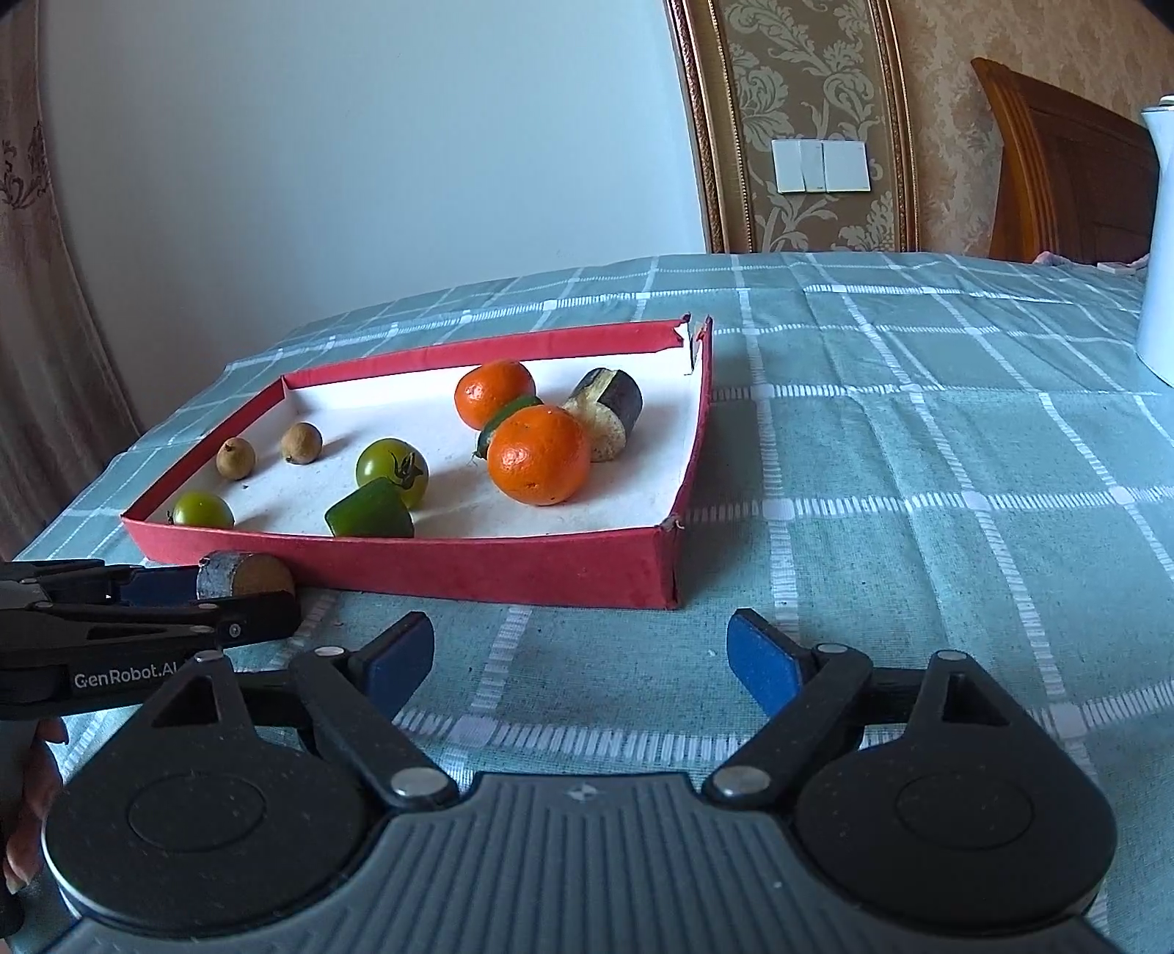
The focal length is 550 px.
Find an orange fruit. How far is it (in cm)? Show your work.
Pixel: (540, 452)
Edge pixels: (504, 492), (576, 420)
Size in pixels = √((576 - 504)² + (492 - 420)²) = 102 px
Physical size ≈ 4.2 cm
Depth = focal length × physical size / size in pixels = 550 × 4.2 / 102 = 22.6 cm
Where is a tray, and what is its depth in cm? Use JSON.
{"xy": [605, 548], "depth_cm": 16.3}
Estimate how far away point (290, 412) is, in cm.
38.9
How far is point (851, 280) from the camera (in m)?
0.444
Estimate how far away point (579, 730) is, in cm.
14.4
